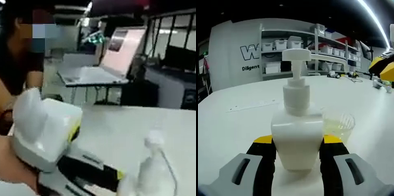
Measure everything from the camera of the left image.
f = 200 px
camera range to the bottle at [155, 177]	208 mm
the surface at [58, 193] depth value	207 mm
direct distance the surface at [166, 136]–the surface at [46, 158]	551 mm
